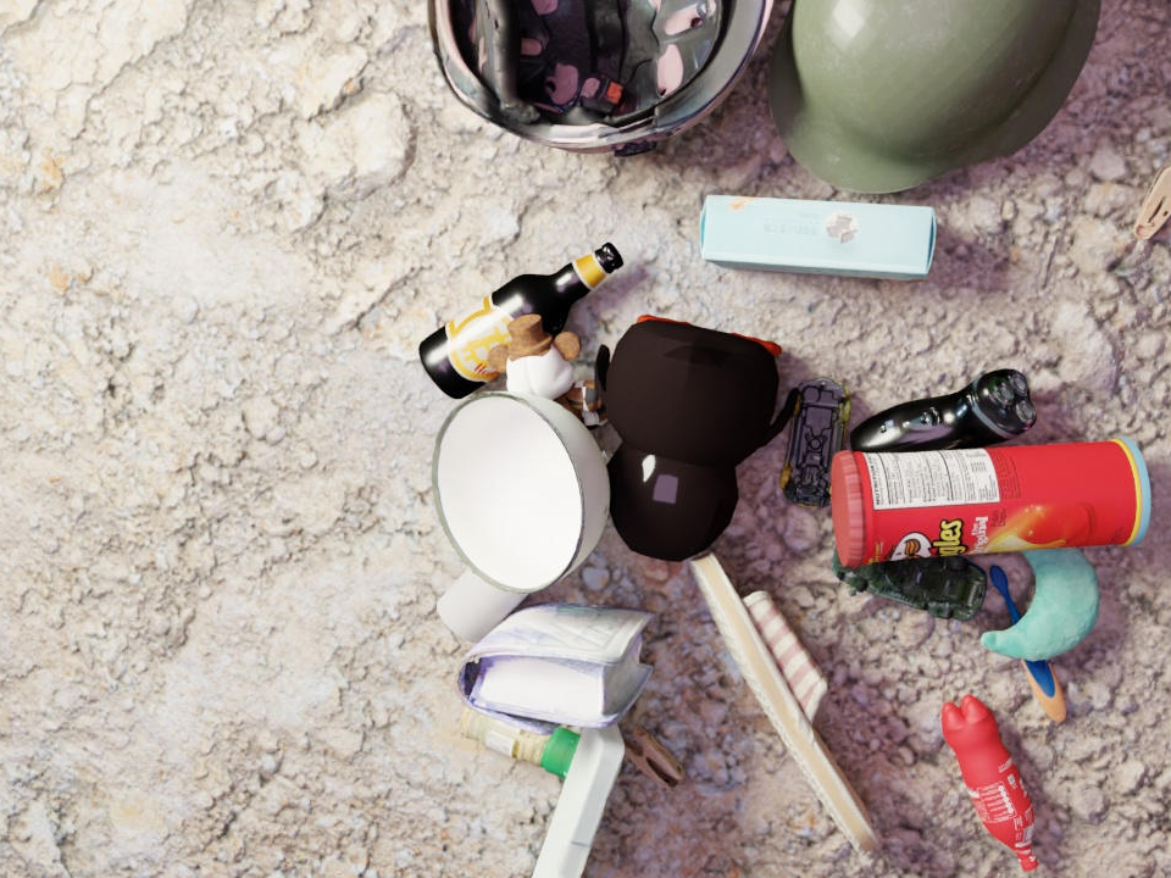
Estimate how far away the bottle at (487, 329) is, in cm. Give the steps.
Edge pixels: (431, 378), (619, 251)
Physical size: about 18.6 cm
Apparent size = sqrt((619 - 431)^2 + (378 - 251)^2) = 227 px
Focal length: about 1120 px
Distance from the camera = focal length * physical size / apparent size = 1120 * 18.6 / 227 = 91.8 cm
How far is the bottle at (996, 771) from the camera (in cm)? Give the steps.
Edge pixels: (962, 698), (1034, 869)
Physical size: about 14.6 cm
Apparent size = sqrt((1034 - 962)^2 + (869 - 698)^2) = 186 px
Distance from the camera = focal length * physical size / apparent size = 1120 * 14.6 / 186 = 87.9 cm
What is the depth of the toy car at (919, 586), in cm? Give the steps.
Edge pixels: (834, 573), (987, 580)
Physical size: about 12.0 cm
Apparent size = sqrt((987 - 834)^2 + (580 - 573)^2) = 153 px
Distance from the camera = focal length * physical size / apparent size = 1120 * 12.0 / 153 = 87.8 cm
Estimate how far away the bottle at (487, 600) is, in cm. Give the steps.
Edge pixels: (445, 626), (605, 508)
Physical size: about 16.7 cm
Apparent size = sqrt((605 - 445)^2 + (626 - 508)^2) = 199 px
Distance from the camera = focal length * physical size / apparent size = 1120 * 16.7 / 199 = 94.0 cm
